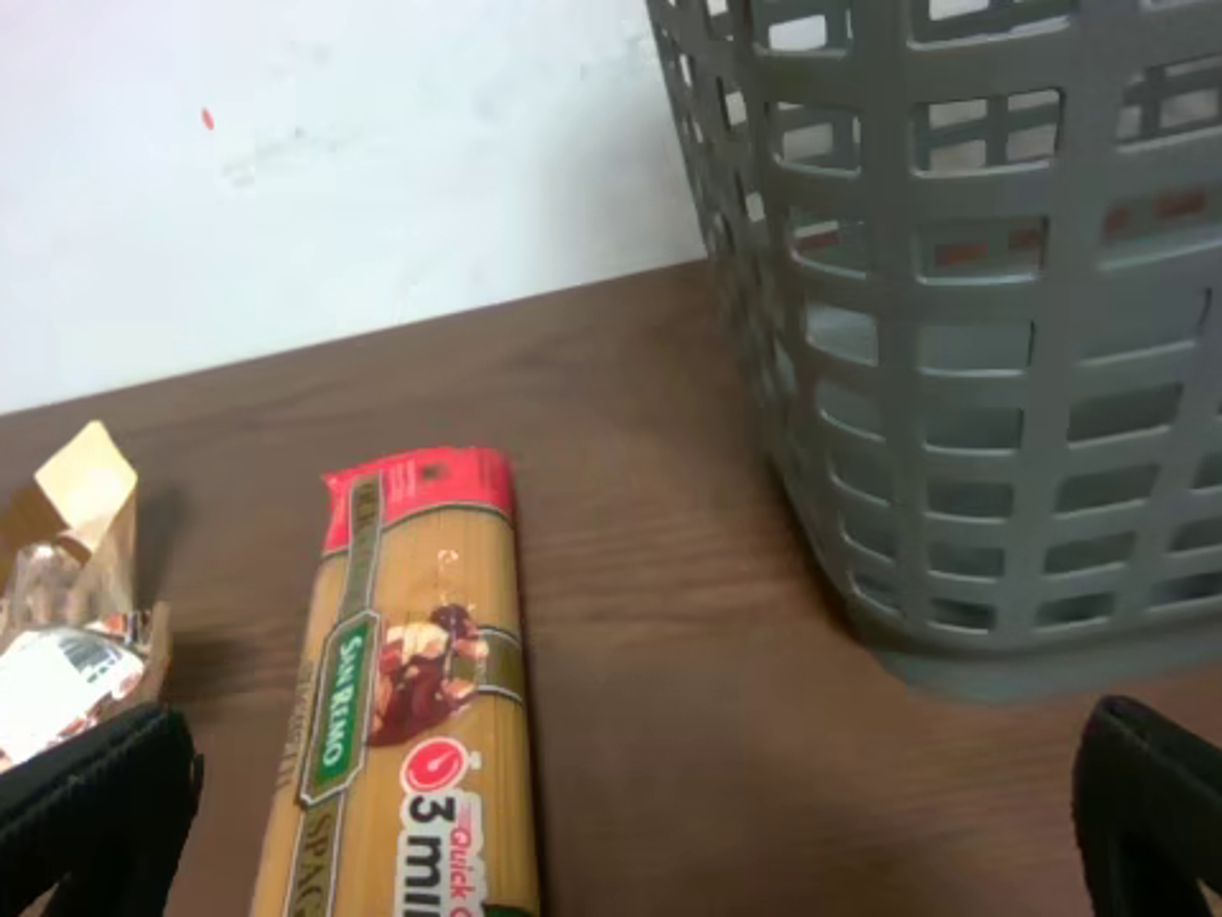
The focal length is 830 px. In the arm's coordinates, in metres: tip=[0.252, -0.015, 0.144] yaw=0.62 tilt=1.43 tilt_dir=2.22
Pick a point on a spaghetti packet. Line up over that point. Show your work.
Spaghetti packet: pixel (406, 689)
Going straight down, the gripper lands: below the picture
Gap right in the picture ~ -0.085 m
Gap up in the picture ~ 0.125 m
Picture right, in the arm's axes = (cos(yaw), sin(yaw)) = (cos(0.62), sin(0.62)) = (0.814, 0.581)
Picture up, in the arm's axes = (-sin(yaw), cos(yaw)) = (-0.581, 0.814)
Move = gap right * picture right + gap up * picture up = -0.085 * (0.814, 0.581) + 0.125 * (-0.581, 0.814) = (-0.142, 0.052) m
Goal = tip + move = (0.252, -0.015) + (-0.142, 0.052) = (0.110, 0.037) m
Distance to move = sqrt((-0.142)**2 + 0.052**2) = 0.151 m
Already lined up (within 0.02 m)? 0.151 >= 0.02, so no
